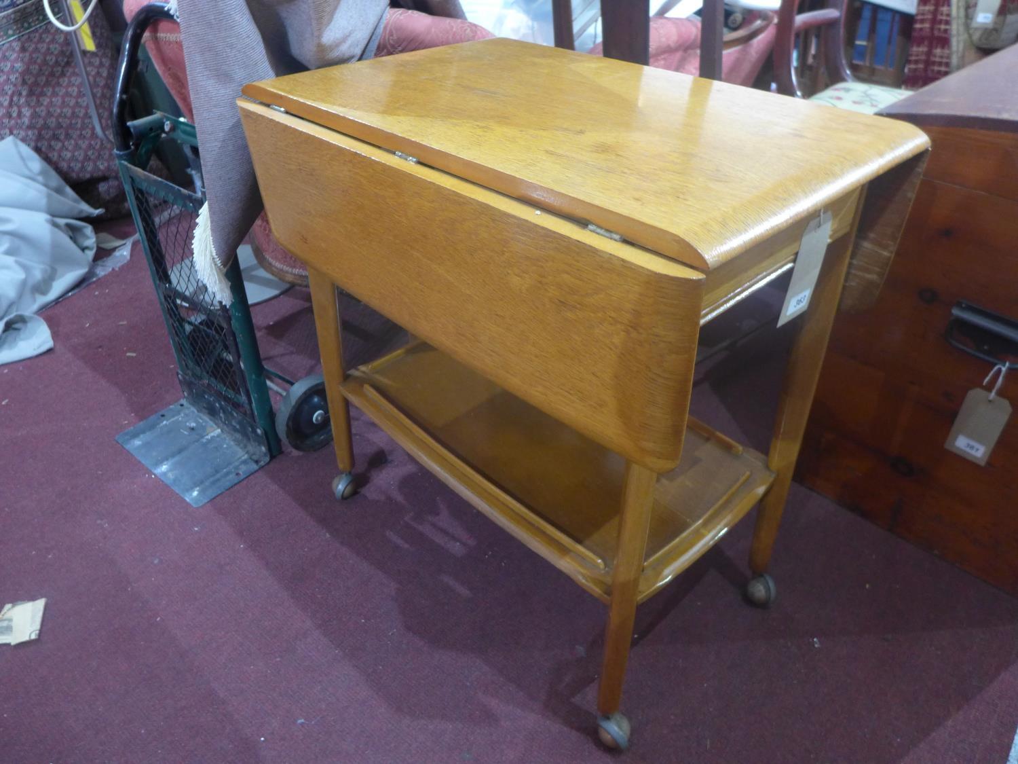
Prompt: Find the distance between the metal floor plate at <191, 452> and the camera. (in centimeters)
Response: 202.7 cm.

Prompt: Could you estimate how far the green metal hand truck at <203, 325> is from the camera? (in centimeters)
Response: 199.5 cm.

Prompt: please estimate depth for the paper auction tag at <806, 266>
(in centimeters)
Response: 124.1 cm.

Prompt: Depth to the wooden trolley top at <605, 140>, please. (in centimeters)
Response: 124.8 cm.

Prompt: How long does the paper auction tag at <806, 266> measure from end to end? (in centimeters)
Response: 15.3 cm.

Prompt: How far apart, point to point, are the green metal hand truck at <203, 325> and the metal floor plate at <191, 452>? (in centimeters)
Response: 25.9 cm.

